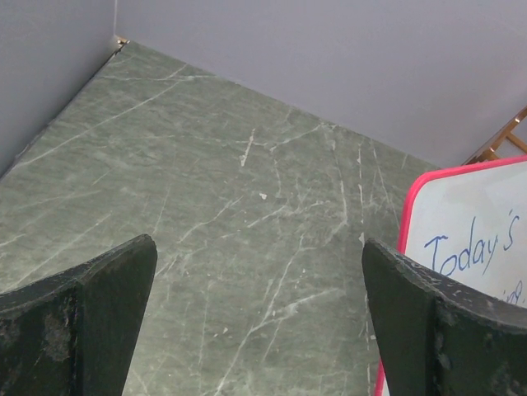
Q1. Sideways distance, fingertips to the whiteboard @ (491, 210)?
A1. Right by 22.7cm.

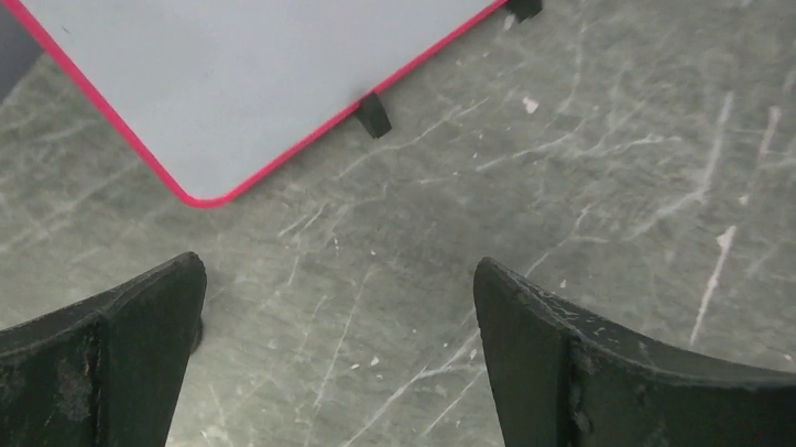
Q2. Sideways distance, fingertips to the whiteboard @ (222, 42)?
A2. Left by 6.6cm.

